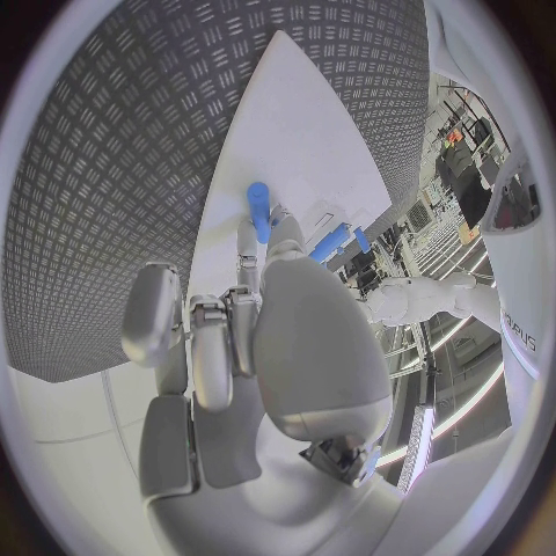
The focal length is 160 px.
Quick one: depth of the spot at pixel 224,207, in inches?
I'd say 4.0 in.
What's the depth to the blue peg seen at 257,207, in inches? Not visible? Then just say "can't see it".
Somewhere near 4.0 in.
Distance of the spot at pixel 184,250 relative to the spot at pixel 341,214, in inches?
About 6.8 in.
